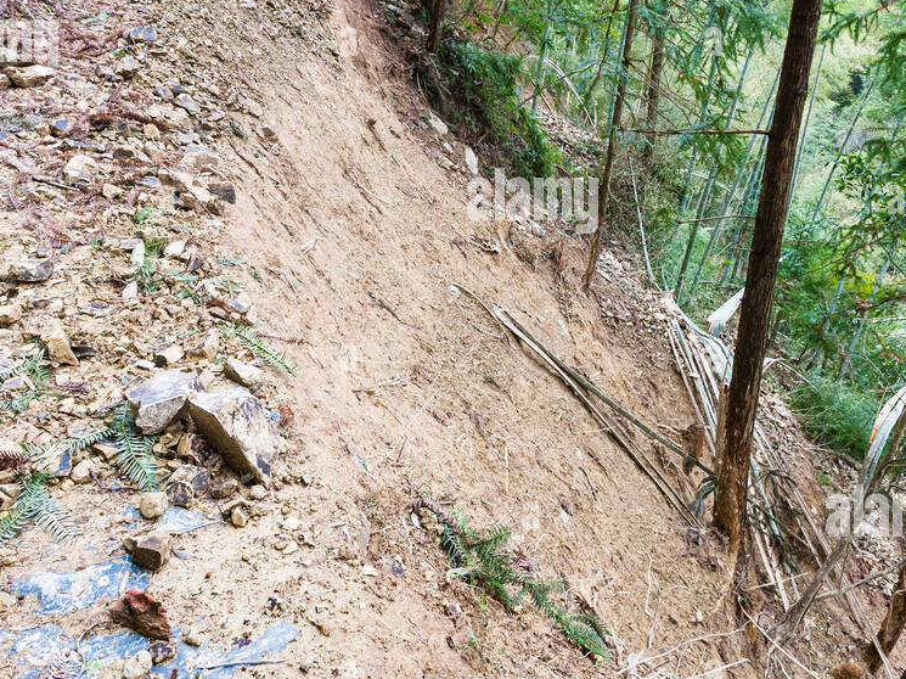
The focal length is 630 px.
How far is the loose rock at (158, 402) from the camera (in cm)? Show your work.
Opposite edges: (132, 416), (198, 382)
Physical size ≈ 29.3 cm
Size in the image = √((198 − 132)² + (416 − 382)²) = 74 px
Depth = focal length × physical size ÷ size in the image = 630 × 29.3 ÷ 74 = 249.4 cm
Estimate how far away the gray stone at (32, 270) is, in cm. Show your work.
Opposite edges: (8, 272), (53, 270)
Physical size ≈ 20.6 cm
Size in the image = √((53 − 8)² + (272 − 270)²) = 45 px
Depth = focal length × physical size ÷ size in the image = 630 × 20.6 ÷ 45 = 288.4 cm
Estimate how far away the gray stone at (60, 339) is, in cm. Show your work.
Opposite edges: (50, 320), (68, 366)
Physical size ≈ 20.0 cm
Size in the image = √((68 − 50)² + (366 − 320)²) = 49 px
Depth = focal length × physical size ÷ size in the image = 630 × 20.0 ÷ 49 = 257.1 cm
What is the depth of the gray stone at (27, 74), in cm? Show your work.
Opposite edges: (8, 78), (54, 73)
Physical size ≈ 29.4 cm
Size in the image = √((54 − 8)² + (78 − 73)²) = 46 px
Depth = focal length × physical size ÷ size in the image = 630 × 29.4 ÷ 46 = 402.7 cm
